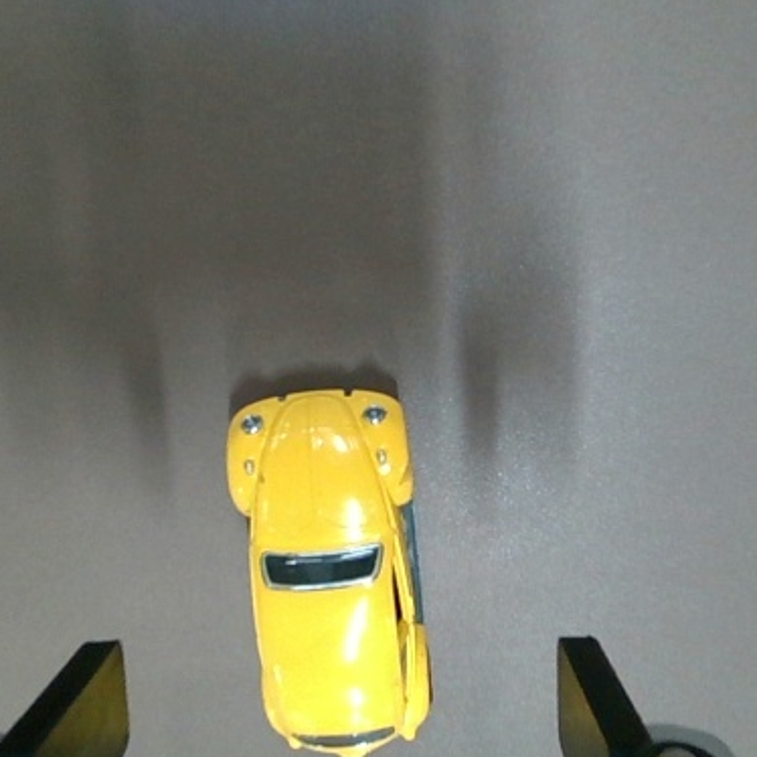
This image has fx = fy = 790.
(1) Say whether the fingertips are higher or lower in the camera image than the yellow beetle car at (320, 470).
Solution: Lower.
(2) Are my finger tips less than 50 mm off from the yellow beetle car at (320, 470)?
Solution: Yes.
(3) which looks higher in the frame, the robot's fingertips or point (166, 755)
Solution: The robot's fingertips.
